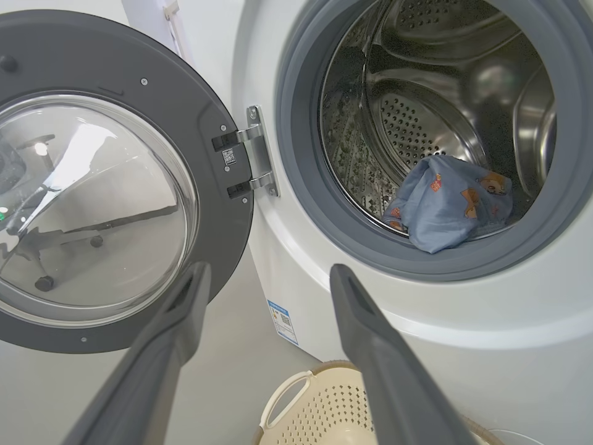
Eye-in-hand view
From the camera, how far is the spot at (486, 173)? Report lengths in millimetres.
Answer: About 458 millimetres from the camera.
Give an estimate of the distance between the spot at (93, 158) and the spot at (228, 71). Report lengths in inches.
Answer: Just about 8.1 inches.
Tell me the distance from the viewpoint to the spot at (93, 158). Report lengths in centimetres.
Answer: 32.7 centimetres or so.
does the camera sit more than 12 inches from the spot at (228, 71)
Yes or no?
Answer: yes
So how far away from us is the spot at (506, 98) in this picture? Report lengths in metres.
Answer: Depth: 0.512 metres.
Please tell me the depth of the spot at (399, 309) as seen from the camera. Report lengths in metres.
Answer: Approximately 0.420 metres.
